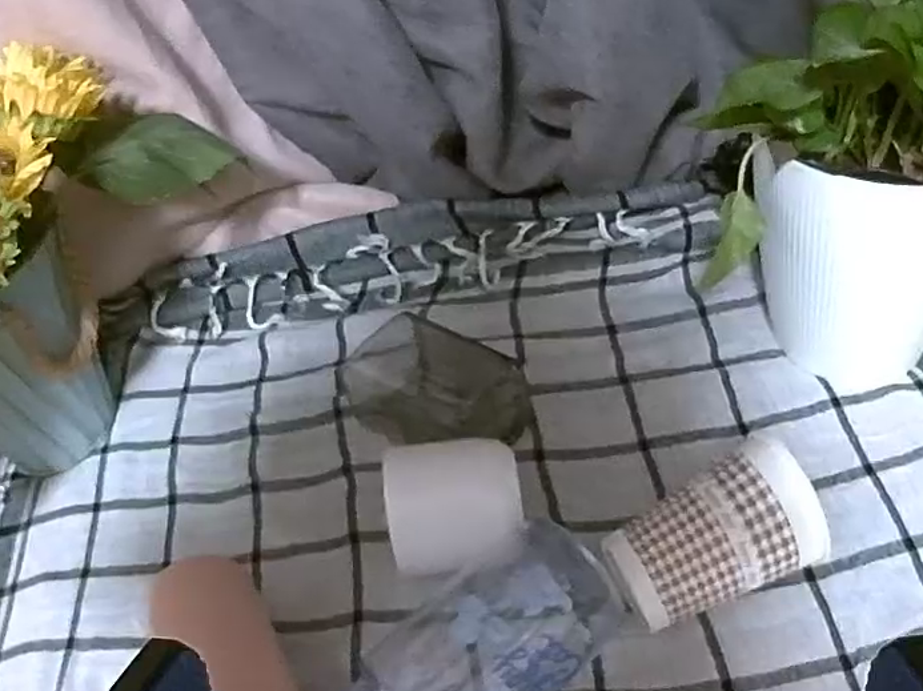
[request] Splitting the picture with one vertical line so the green plant at 913,124 and the blue vase at 25,377 land on different sides, which side gets the blue vase at 25,377: left or right?
[reply] left
[request] If you cut the picture in two and binned the half with the green plant at 913,124, which half, right or left, did you bin?
[reply] right
[request] Keeping the blue vase at 25,377 visible while masking the houndstooth paper cup at 742,527, from which side of the image should a card slide in: right or left?
[reply] right
[request] From the camera's view, the space between the houndstooth paper cup at 742,527 and the white cup at 454,503 lies on which side of the houndstooth paper cup at 742,527, left or right?
[reply] left
